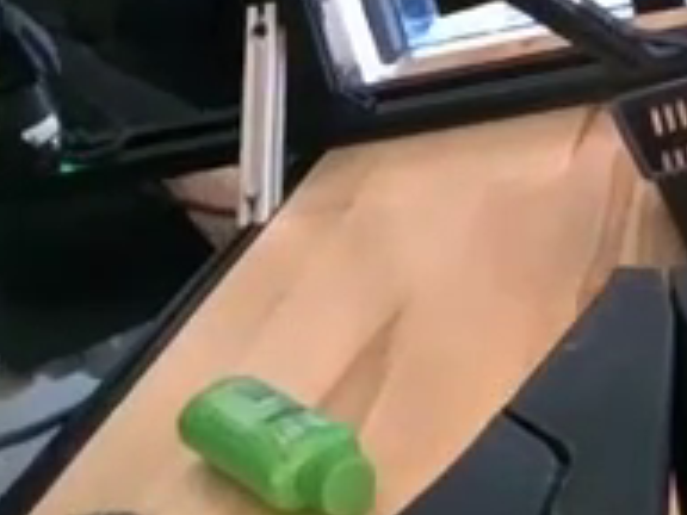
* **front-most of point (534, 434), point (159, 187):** point (534, 434)
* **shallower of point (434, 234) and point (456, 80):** point (434, 234)
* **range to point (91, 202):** 942 mm
